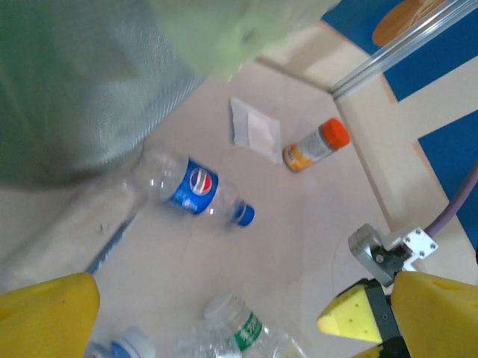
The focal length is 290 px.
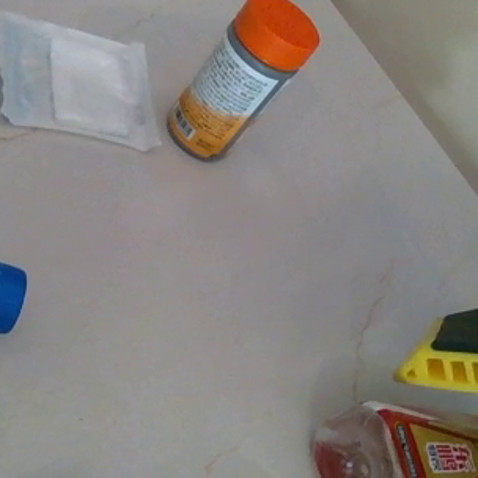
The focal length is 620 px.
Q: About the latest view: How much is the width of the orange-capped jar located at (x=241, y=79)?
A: ~4.6 cm
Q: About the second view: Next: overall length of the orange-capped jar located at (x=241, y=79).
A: ~11.6 cm
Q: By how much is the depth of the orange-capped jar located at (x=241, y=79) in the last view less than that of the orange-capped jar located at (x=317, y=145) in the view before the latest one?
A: 10.7 cm
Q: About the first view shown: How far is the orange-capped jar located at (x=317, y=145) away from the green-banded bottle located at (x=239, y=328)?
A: ~31.1 cm
